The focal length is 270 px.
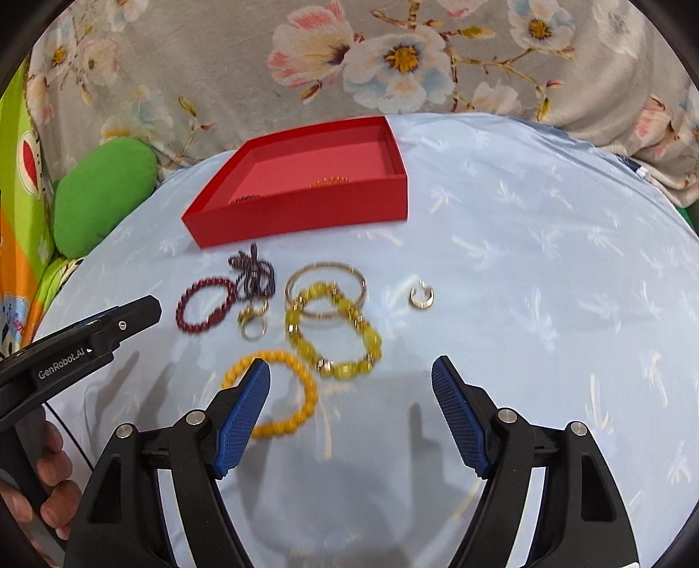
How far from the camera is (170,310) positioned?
21.8 cm

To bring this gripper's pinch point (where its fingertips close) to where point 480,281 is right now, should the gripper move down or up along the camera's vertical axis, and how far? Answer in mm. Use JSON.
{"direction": "up", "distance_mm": 46}

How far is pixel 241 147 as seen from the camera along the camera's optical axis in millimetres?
373

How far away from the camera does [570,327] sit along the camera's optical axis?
0.147 meters

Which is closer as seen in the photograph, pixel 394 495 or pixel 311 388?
pixel 394 495

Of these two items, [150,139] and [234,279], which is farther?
[150,139]

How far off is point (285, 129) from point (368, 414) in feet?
1.954

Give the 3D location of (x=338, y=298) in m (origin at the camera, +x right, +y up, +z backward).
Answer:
(-0.009, -0.003, -0.193)

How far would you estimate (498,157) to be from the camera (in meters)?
0.331

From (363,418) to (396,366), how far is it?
37 mm

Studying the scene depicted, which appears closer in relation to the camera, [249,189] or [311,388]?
[311,388]

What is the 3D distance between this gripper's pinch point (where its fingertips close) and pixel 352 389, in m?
0.029

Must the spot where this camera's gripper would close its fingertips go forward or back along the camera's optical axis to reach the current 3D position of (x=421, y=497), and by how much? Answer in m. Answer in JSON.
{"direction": "back", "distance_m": 0.025}

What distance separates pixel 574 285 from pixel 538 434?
0.172 m

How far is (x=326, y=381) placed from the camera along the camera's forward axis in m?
0.157

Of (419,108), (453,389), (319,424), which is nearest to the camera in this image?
(453,389)

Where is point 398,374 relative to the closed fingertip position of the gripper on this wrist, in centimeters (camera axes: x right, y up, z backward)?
(2.7, -1.1, -2.3)

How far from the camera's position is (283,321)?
0.193 metres

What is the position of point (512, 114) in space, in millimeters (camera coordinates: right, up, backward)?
(357, 398, -421)

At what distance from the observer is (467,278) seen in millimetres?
191

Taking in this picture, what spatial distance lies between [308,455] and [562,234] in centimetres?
29.7

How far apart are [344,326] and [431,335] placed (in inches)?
2.28

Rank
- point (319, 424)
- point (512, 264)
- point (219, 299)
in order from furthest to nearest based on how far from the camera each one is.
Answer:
point (219, 299) > point (512, 264) > point (319, 424)

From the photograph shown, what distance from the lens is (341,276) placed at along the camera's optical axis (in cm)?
21.1

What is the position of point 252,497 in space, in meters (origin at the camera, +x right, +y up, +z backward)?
(-0.055, -0.114, -0.112)

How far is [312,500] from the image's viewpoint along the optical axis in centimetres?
11.0

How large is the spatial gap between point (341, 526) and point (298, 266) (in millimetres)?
194
